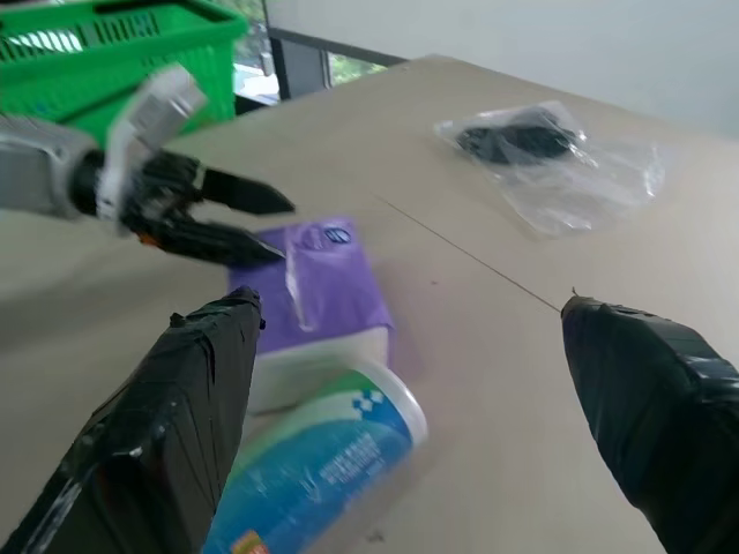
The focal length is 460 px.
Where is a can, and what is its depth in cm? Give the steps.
Location: (296, 476)
Endpoints: (268, 429), (343, 511)
Size in pixels = √((343 − 268)² + (511 − 429)²) = 111 px
True size ≈ 5.5 cm
Distance = focal length × true size ÷ size in pixels = 460 × 5.5 ÷ 111 = 22.8 cm
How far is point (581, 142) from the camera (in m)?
0.51
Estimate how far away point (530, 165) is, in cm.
48.7
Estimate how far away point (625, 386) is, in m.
0.08
